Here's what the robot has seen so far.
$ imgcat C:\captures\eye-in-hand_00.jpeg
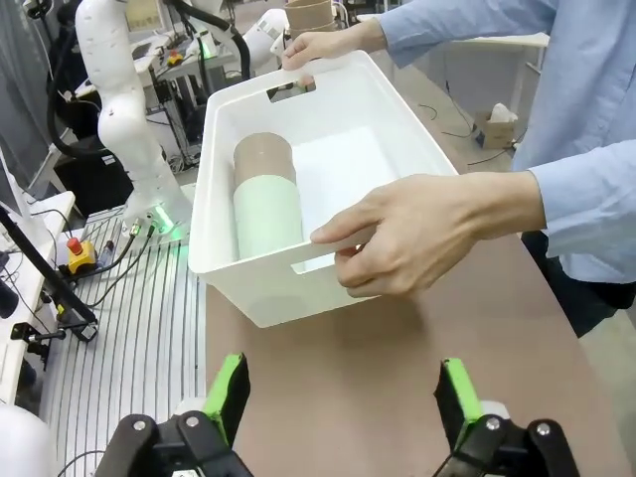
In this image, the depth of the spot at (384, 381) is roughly four hundred eighty-four millimetres.
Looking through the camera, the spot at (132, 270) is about eight hundred fifty-three millimetres away.
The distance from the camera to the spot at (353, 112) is six hundred two millimetres.
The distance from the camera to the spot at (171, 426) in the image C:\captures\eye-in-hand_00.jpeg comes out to eighty-eight millimetres.
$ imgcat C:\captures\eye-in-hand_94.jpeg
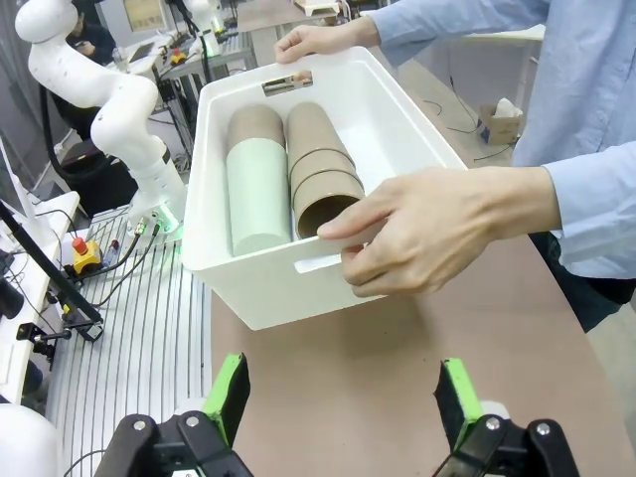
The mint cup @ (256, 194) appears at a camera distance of three hundred ninety-seven millimetres.
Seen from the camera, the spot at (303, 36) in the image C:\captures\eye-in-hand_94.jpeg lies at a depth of four hundred ninety-one millimetres.
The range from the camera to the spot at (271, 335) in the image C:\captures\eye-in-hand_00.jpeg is five hundred fifty-five millimetres.
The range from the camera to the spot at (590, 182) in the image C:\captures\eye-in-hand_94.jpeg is two hundred twenty-three millimetres.
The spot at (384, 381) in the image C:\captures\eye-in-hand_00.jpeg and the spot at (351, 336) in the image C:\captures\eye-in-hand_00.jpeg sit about eighty-nine millimetres from each other.
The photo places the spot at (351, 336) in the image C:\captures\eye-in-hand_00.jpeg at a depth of five hundred thirty-seven millimetres.
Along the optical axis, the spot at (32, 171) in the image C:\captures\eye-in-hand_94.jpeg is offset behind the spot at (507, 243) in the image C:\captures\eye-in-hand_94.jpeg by two thousand four hundred nine millimetres.
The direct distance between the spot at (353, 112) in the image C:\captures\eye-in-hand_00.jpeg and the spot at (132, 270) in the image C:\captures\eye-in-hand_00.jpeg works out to six hundred seventy-six millimetres.
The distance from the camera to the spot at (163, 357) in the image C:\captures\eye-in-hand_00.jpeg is six hundred ninety-two millimetres.
